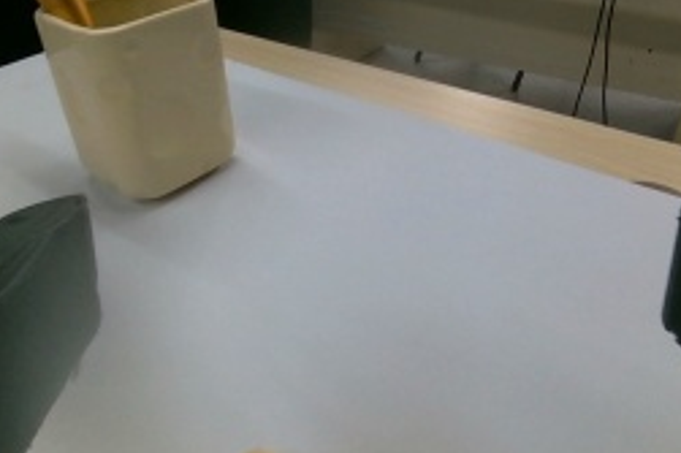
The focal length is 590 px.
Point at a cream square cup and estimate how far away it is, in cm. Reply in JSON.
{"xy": [139, 63], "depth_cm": 30.3}
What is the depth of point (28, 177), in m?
0.38
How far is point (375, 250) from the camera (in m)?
0.30
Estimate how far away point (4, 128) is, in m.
0.45
